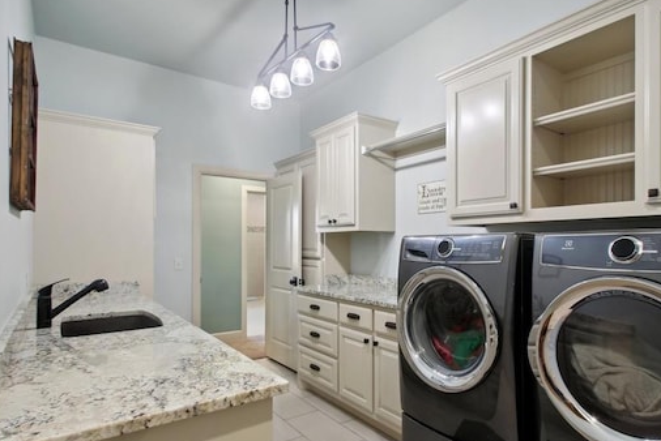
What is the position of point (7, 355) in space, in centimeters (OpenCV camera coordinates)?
(-92, 39, 118)

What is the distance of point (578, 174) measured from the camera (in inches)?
77.6

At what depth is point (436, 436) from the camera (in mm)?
1741

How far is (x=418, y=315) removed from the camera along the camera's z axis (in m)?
1.93

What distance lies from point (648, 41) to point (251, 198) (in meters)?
7.13

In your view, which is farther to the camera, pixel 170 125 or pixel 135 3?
pixel 170 125

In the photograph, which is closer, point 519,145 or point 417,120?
point 519,145

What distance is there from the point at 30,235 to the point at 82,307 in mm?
676

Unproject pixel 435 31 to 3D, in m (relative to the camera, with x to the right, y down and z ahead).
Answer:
(0.80, -1.42, 2.95)

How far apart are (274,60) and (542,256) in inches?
124

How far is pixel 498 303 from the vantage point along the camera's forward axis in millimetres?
1498

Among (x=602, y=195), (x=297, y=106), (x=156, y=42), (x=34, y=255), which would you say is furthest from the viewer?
(x=297, y=106)

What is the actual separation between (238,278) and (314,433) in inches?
122

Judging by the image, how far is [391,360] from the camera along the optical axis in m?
2.35

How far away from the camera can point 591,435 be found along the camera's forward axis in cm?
119

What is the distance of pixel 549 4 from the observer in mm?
2255

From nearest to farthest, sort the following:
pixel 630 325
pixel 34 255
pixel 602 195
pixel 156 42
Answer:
pixel 630 325 → pixel 602 195 → pixel 34 255 → pixel 156 42

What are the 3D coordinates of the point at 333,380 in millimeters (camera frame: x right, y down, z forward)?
(32, 1190, 2858)

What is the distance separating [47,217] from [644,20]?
3.55 metres

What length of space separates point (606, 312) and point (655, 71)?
995mm

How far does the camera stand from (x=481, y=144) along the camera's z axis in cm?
213

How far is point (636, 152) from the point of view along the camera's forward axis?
4.95 feet
